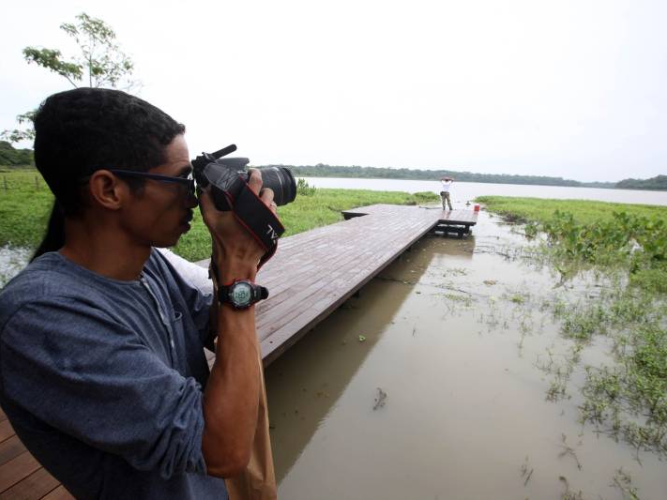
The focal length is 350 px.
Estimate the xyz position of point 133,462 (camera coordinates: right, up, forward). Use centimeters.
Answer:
(-34, -37, 60)

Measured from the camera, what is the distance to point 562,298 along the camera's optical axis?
506 cm

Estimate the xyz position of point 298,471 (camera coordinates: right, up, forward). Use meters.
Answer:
(-0.22, -1.39, 2.18)

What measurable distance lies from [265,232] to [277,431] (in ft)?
7.04

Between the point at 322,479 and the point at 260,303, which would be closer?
the point at 322,479

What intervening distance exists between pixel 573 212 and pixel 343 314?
15.6 m

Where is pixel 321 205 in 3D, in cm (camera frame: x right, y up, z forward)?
(-46, 170, 1343)

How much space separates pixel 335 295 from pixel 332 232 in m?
3.40

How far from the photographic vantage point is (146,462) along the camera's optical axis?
1.97 ft

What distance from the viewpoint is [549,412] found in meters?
2.69

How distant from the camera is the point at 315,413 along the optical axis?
105 inches

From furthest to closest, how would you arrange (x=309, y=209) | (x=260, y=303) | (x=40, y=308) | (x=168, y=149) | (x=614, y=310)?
1. (x=309, y=209)
2. (x=614, y=310)
3. (x=260, y=303)
4. (x=168, y=149)
5. (x=40, y=308)

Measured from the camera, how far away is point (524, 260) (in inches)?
282

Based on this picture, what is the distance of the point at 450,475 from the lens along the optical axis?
214 centimetres

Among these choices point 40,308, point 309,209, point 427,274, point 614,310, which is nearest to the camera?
point 40,308

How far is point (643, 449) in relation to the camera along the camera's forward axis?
91.9 inches

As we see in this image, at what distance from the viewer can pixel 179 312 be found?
0.94m

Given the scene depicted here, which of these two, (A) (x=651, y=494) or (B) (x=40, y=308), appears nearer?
(B) (x=40, y=308)

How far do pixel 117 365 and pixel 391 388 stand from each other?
2691 mm

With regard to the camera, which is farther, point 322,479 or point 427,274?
point 427,274

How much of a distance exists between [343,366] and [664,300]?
510 cm

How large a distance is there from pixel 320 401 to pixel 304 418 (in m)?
0.22

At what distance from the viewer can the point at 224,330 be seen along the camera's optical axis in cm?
75
